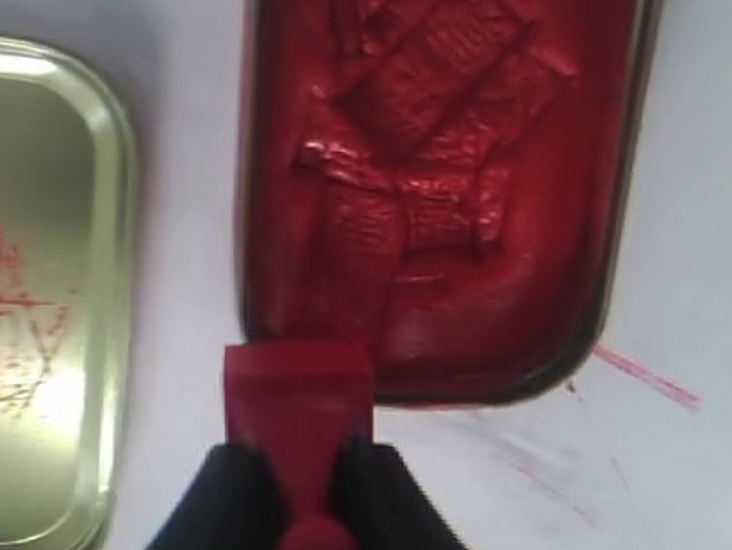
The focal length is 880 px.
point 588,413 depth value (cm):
23.2
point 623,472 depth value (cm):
23.8
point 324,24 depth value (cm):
18.7
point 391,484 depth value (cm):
10.3
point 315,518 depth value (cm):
10.1
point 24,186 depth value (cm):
19.5
